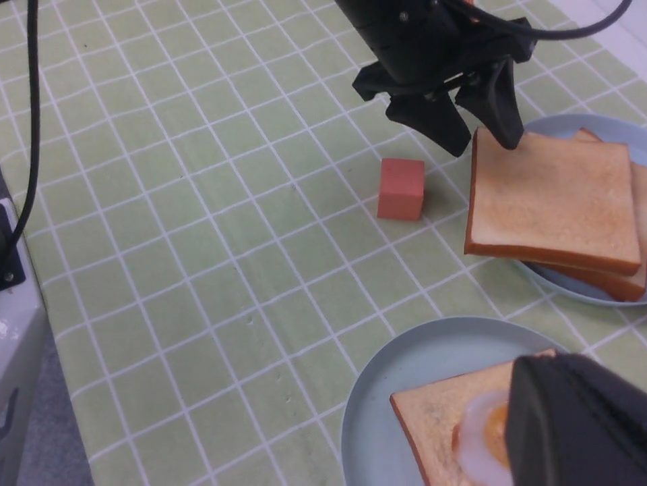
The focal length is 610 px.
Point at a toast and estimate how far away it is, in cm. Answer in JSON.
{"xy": [552, 204], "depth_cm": 45.5}
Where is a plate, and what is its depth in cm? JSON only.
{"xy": [453, 346], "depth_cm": 44.9}
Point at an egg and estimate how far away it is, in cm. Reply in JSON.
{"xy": [477, 441], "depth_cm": 38.6}
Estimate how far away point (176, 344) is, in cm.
45.7
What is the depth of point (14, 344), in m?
0.466
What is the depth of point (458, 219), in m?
0.512
